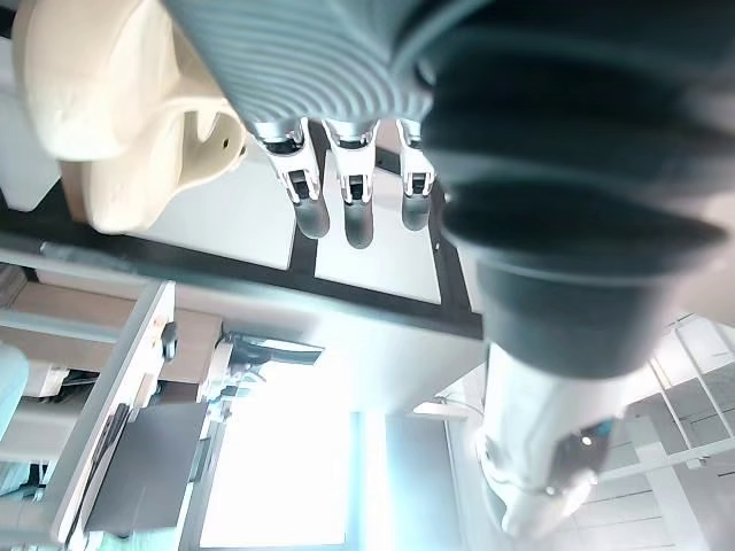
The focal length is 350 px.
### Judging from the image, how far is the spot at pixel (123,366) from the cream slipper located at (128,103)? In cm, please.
My estimate is 83.8 centimetres.

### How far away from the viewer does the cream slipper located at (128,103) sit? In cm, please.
It's 18.9 centimetres away.

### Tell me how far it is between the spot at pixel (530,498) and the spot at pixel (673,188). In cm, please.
6.9 centimetres

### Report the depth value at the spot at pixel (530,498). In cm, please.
Depth: 7.8 centimetres.

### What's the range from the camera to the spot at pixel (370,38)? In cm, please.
5.5 centimetres from the camera.

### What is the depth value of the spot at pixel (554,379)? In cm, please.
Maybe 6.3 centimetres.

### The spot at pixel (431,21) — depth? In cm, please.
Estimated at 5.1 centimetres.

